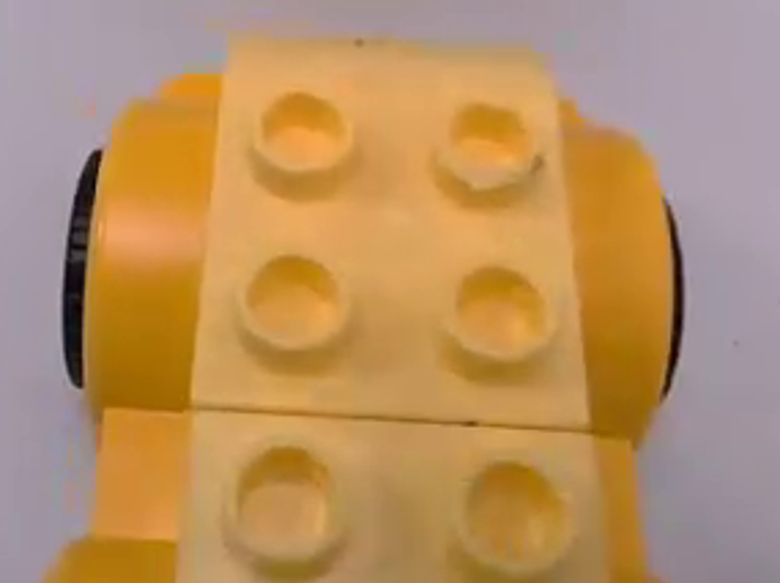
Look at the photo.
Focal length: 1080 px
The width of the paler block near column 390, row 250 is 31 mm.
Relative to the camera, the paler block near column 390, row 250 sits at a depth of 91 mm.
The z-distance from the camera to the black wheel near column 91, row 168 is 109 mm.
